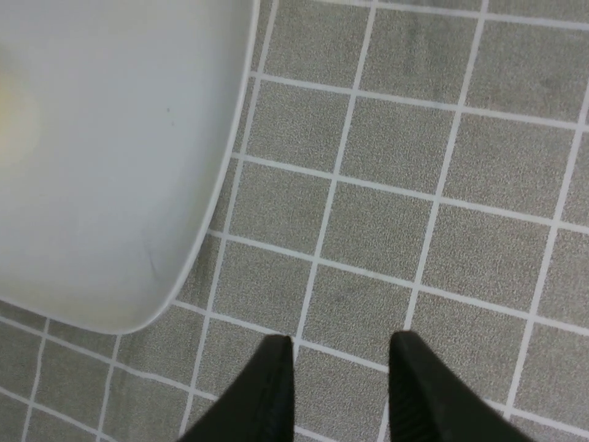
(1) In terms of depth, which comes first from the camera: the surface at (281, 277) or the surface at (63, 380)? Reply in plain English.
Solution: Looks like the surface at (281, 277).
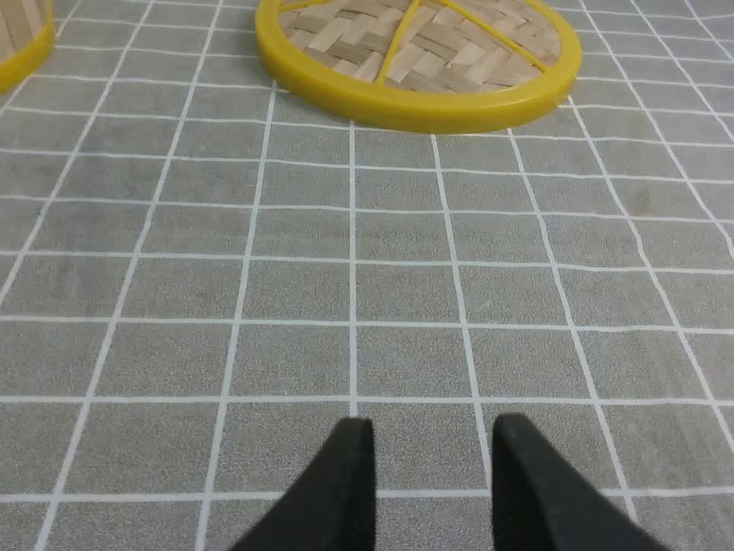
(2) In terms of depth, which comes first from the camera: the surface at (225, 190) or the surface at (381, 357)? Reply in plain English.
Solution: Looks like the surface at (381, 357).
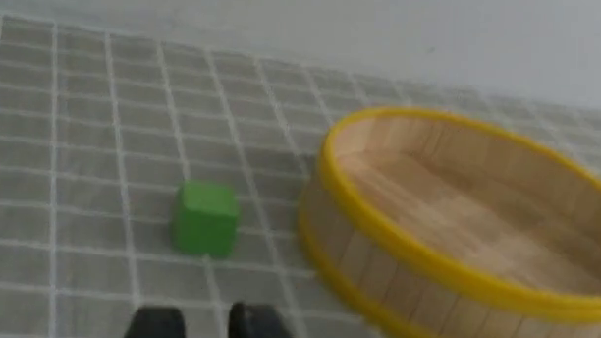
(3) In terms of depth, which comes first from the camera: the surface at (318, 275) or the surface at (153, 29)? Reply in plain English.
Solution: Looks like the surface at (318, 275).
